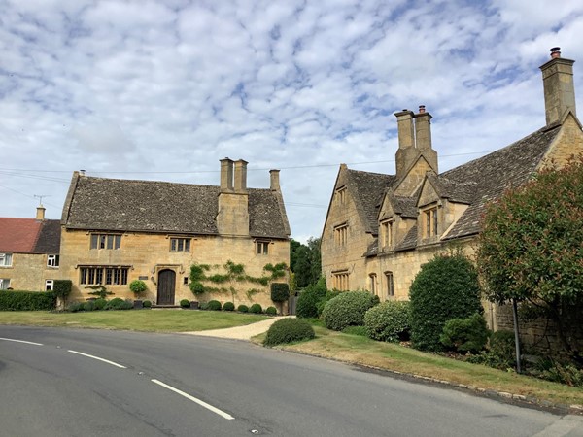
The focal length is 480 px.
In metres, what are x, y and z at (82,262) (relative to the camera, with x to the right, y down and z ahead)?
(-15.79, 3.33, 36.28)

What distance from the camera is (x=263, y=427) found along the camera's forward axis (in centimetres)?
705

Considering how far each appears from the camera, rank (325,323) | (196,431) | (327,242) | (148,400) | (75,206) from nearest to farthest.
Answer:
(196,431) → (148,400) → (325,323) → (327,242) → (75,206)

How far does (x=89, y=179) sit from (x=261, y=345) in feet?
91.5

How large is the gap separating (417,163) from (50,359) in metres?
20.2

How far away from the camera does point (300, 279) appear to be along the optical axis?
74.8 metres

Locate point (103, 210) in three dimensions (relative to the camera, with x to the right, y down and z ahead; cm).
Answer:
(-1490, -65, 3812)

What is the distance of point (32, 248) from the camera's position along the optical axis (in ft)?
153

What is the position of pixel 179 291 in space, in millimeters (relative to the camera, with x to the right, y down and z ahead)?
(-8974, 5866, 38469)

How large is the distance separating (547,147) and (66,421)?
1758 cm

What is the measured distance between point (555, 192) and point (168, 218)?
1281 inches

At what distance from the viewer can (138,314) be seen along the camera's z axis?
3089 centimetres

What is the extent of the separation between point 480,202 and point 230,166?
26.3 m

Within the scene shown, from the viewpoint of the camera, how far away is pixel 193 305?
3803cm

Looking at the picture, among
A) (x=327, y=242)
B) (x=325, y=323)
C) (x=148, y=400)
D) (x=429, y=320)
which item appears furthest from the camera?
(x=327, y=242)

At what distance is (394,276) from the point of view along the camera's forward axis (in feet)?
74.6

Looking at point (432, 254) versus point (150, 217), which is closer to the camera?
point (432, 254)

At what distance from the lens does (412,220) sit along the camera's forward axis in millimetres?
23359

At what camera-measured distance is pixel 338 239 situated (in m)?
29.8

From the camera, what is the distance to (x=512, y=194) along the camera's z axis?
492 inches

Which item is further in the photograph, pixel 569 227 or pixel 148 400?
pixel 569 227

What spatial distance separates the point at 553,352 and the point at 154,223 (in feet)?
102

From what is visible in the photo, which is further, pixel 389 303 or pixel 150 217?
pixel 150 217
